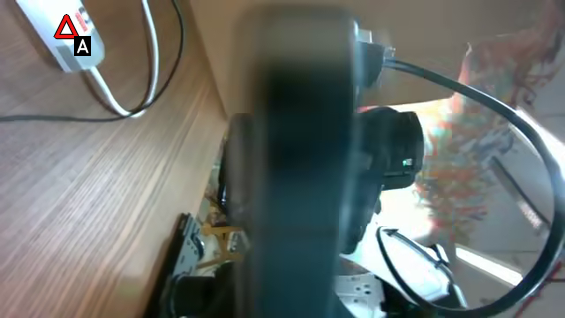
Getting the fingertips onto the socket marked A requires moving 22.9cm left, 6.7cm up and 25.9cm forward.
